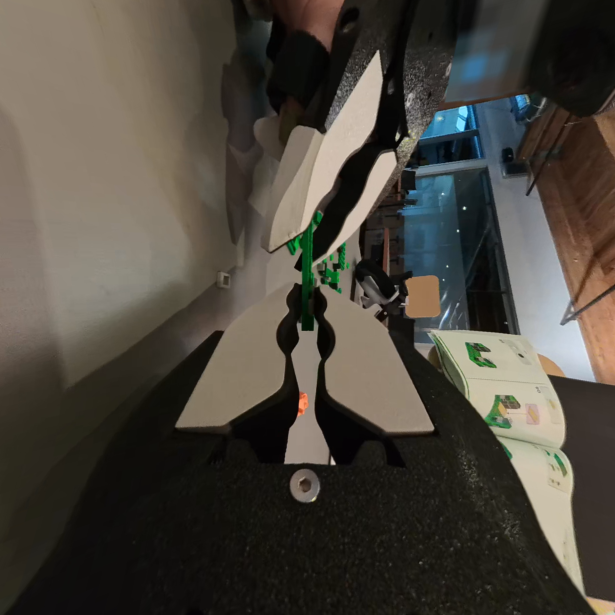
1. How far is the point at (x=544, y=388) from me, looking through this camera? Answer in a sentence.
The point at (x=544, y=388) is at a depth of 41.5 cm.
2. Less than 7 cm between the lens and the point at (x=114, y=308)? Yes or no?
no
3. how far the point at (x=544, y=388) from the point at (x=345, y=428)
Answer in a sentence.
Measured point to point, the point at (x=544, y=388) and the point at (x=345, y=428) are 51.7 cm apart.
